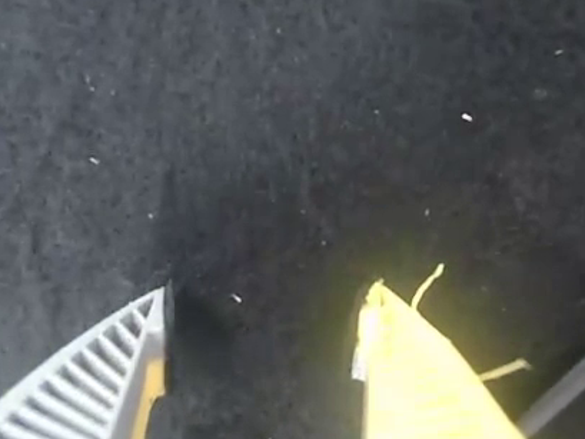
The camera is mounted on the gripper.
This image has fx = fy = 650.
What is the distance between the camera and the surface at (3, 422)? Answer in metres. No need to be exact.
0.08 metres
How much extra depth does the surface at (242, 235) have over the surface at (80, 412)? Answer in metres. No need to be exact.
0.03 metres
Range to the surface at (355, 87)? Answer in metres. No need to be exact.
0.12 metres
